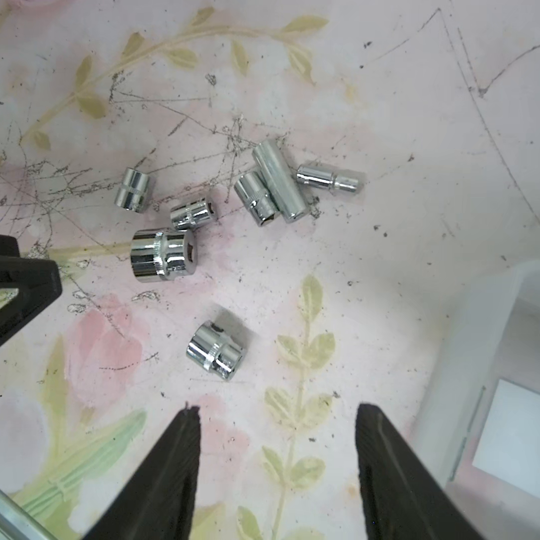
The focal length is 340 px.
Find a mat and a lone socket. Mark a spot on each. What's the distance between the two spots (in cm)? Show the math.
Mat: pixel (474, 96), depth ≈ 19.4 cm
Lone socket: pixel (216, 351), depth ≈ 19.5 cm
Offset across the image ≈ 20.3 cm
Depth offset = 19.5 - 19.4 = 0.1 cm
Distance = √(offset across the image² + depth offset²) = √(20.3² + 0.1²) = 20.3 cm
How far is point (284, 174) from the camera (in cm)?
20.2
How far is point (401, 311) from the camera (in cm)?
19.5
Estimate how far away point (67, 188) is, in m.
0.255
